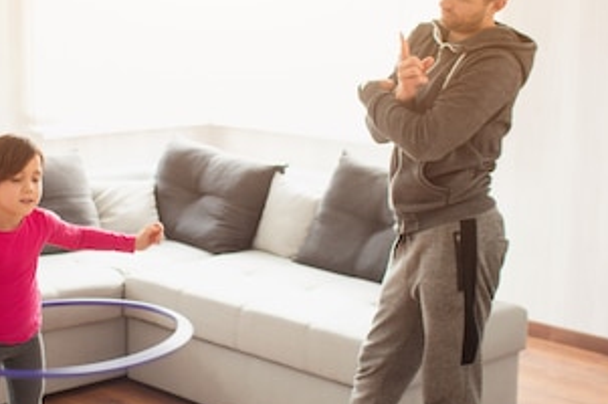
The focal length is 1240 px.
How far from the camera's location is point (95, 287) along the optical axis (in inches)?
194

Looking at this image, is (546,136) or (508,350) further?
(546,136)

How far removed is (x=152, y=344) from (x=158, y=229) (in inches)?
65.1

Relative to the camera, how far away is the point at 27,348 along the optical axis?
11.2 feet

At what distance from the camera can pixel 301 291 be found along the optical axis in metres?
4.76

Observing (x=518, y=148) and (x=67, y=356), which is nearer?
(x=67, y=356)

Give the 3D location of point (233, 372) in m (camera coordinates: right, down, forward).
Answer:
(-0.27, 0.64, 4.62)

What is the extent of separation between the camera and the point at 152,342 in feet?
16.4

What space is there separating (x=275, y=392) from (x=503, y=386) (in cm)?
84

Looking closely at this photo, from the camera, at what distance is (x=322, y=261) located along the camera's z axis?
5174 mm

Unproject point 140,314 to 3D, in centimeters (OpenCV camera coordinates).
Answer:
(-67, 46, 500)

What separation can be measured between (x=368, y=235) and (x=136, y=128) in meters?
2.30

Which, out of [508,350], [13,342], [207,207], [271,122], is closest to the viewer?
[13,342]

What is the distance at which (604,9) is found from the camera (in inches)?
218

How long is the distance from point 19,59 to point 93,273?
5.87 feet

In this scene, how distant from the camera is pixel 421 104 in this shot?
365 centimetres

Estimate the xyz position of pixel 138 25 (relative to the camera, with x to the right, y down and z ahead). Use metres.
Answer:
(-0.94, -1.00, 6.97)

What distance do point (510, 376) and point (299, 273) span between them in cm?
98

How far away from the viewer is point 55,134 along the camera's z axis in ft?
21.5

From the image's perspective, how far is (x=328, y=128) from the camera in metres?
6.59

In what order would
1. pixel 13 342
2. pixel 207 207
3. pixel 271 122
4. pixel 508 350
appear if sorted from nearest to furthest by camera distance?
pixel 13 342 → pixel 508 350 → pixel 207 207 → pixel 271 122

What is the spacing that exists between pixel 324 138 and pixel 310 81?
318 mm

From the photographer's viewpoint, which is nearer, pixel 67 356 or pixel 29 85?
pixel 67 356
